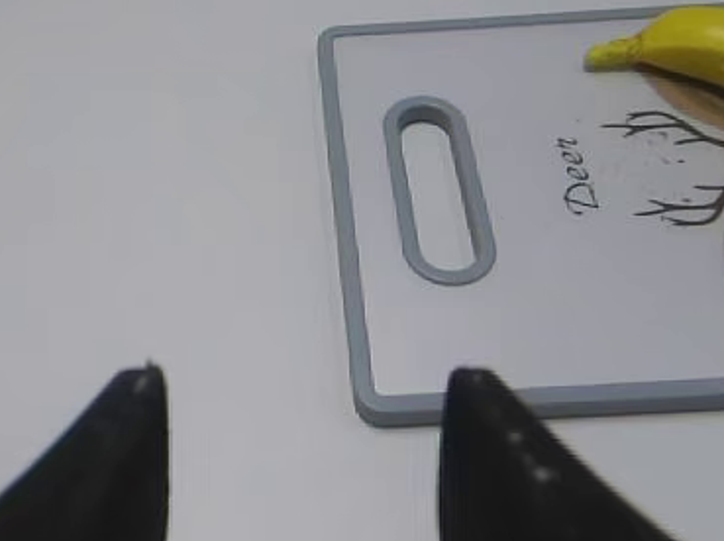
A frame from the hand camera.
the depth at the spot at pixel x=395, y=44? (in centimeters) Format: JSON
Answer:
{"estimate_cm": 50.8}
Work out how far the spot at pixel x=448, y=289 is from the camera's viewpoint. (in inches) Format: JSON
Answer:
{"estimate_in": 16.4}
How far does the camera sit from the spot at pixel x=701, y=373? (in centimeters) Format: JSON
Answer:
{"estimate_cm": 39.4}
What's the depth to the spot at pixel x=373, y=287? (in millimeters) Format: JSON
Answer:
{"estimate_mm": 416}
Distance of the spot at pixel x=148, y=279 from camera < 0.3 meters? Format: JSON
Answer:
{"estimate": false}
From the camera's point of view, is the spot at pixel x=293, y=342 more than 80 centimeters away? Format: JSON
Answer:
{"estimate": false}
